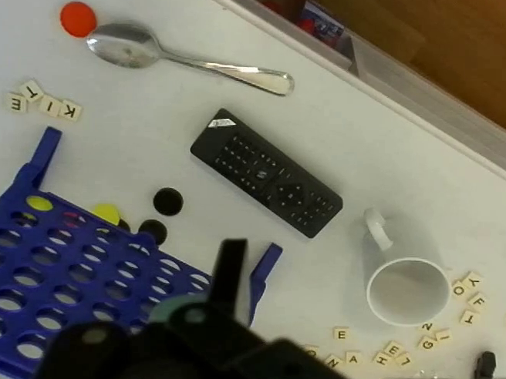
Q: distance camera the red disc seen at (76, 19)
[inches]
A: approximately 21.0 in
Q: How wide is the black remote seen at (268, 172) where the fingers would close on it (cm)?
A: approximately 5.7 cm
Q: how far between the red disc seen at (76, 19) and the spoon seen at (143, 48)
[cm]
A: approximately 7.1 cm
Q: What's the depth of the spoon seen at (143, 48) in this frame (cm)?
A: approximately 52.5 cm
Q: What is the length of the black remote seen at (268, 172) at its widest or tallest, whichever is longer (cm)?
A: approximately 16.1 cm
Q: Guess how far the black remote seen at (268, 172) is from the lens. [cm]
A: approximately 57.4 cm
